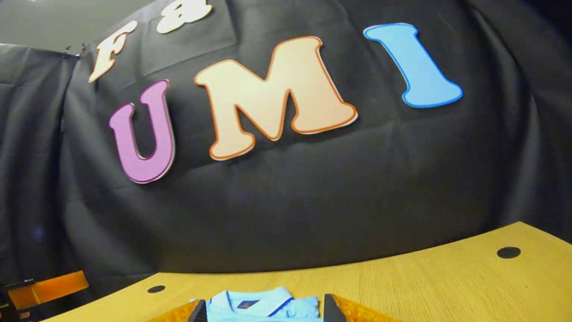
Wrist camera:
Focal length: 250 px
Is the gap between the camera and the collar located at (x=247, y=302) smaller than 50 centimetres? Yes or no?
Yes.
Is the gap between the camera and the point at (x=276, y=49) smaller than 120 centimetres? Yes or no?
Yes.
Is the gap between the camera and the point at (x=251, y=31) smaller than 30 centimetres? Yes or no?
No.
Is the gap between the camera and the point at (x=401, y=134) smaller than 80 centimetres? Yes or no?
Yes.
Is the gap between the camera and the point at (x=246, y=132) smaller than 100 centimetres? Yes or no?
Yes.
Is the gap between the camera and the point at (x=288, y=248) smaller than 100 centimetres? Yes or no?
Yes.
